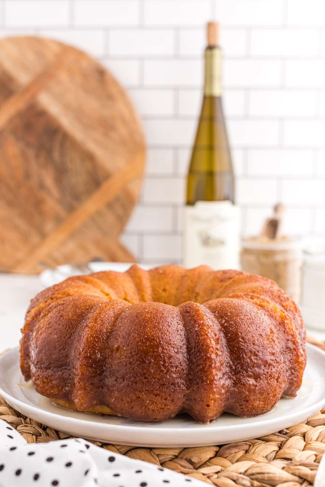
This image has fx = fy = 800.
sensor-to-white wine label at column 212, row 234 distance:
44.5 inches
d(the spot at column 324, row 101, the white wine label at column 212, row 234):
13.3 inches
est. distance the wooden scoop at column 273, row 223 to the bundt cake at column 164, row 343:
16.5 inches
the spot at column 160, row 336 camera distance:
27.3 inches
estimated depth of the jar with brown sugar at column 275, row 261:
40.7 inches
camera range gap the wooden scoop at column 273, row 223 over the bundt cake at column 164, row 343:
14.8 inches
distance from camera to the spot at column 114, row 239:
51.6 inches
